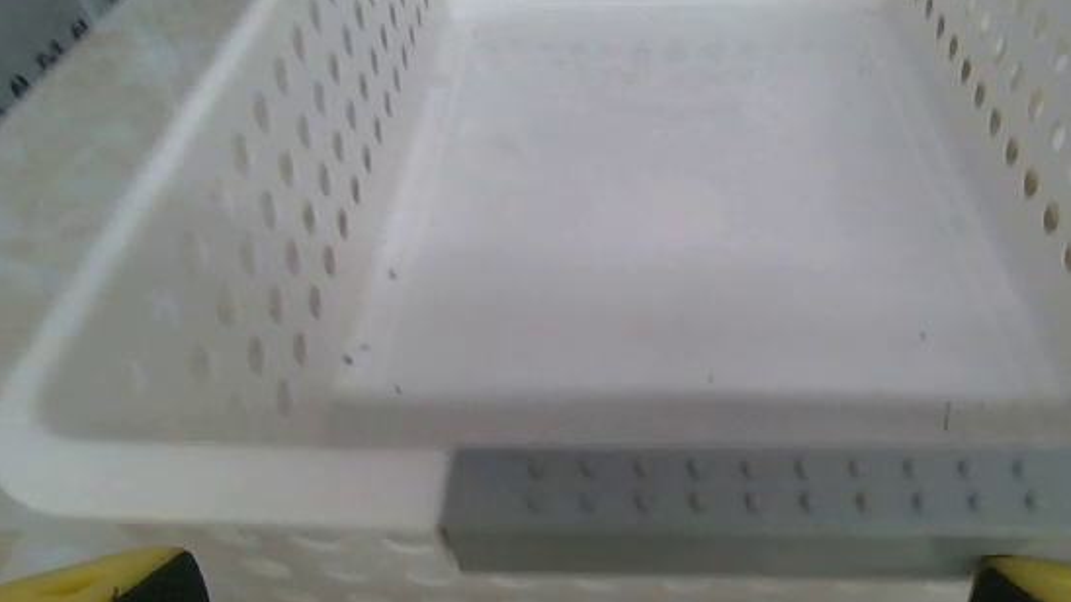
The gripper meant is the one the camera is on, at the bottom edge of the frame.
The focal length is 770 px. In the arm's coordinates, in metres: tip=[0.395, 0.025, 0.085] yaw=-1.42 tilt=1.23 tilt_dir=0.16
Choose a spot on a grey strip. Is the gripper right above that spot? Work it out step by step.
Grey strip: pixel (653, 511)
Going straight down, the gripper lands at: (583, 592)
Error right in the picture ≈ 0.008 m
Error up in the picture ≈ 0.007 m
Picture right, in the arm's axes = (cos(yaw), sin(yaw)) = (cos(-1.42), sin(-1.42)) = (0.150, -0.989)
Picture up, in the arm's axes = (-sin(yaw), cos(yaw)) = (0.989, 0.150)
Move = error right · picture right + error up · picture up = 0.008 · (0.150, -0.989) + 0.007 · (0.989, 0.150) = (0.008, -0.007) m
Target = tip + move = (0.395, 0.025) + (0.008, -0.007) = (0.403, 0.018) m
Distance to move = √(0.008² + (-0.007)²) = 0.011 m
Lined up (within 0.02 m)? 0.011 < 0.02, so yes
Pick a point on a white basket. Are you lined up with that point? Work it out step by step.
White basket: pixel (827, 149)
Going straight down, the gripper lands at: (583, 592)
Error right in the picture ≈ 0.081 m
Error up in the picture ≈ 0.181 m
Picture right, in the arm's axes = (cos(yaw), sin(yaw)) = (cos(-1.42), sin(-1.42)) = (0.150, -0.989)
Picture up, in the arm's axes = (-sin(yaw), cos(yaw)) = (0.989, 0.150)
Move = error right · picture right + error up · picture up = 0.081 · (0.150, -0.989) + 0.181 · (0.989, 0.150) = (0.191, -0.053) m
Target = tip + move = (0.395, 0.025) + (0.191, -0.053) = (0.586, -0.028) m
Distance to move = √(0.191² + (-0.053)²) = 0.198 m
Lined up (within 0.02 m)? 0.198 ≥ 0.02, so no
